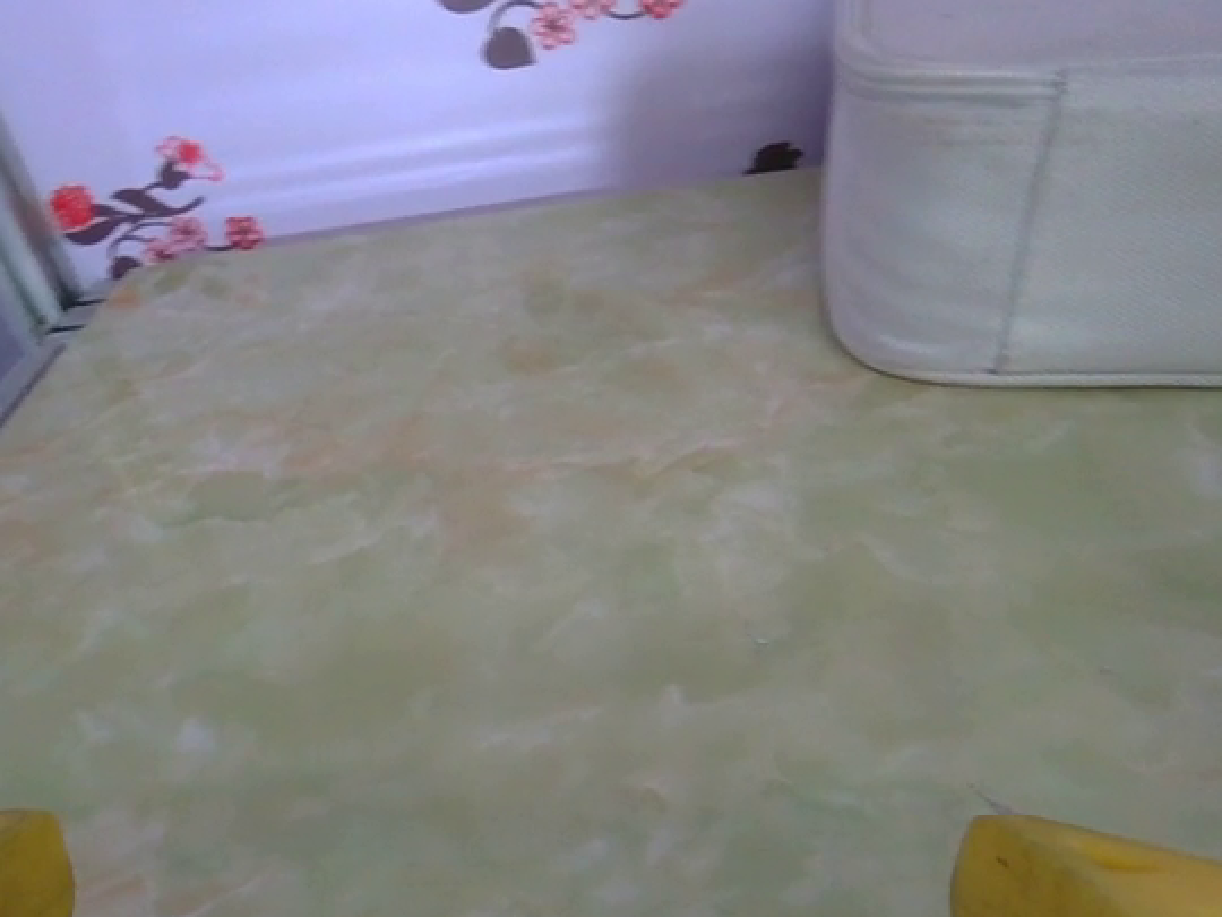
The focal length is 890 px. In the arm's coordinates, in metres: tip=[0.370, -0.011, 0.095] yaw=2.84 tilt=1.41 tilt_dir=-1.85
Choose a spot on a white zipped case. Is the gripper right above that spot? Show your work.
White zipped case: pixel (1030, 186)
Going straight down, the gripper lands: below the image
Gap right in the image ≈ 0.135 m
Gap up in the image ≈ 0.182 m
Image right, in the arm's axes = (cos(yaw), sin(yaw)) = (cos(2.84), sin(2.84)) = (-0.955, 0.297)
Image up, in the arm's axes = (-sin(yaw), cos(yaw)) = (-0.297, -0.955)
Move = gap right × image right + gap up × image up = 0.135 × (-0.955, 0.297) + 0.182 × (-0.297, -0.955) = (-0.183, -0.134) m
New position = tip + move = (0.370, -0.011) + (-0.183, -0.134) = (0.187, -0.145) m
Length of the move = √((-0.183)² + (-0.134)²) = 0.227 m
Lined up (within 0.02 m)? 0.227 ≥ 0.02, so no
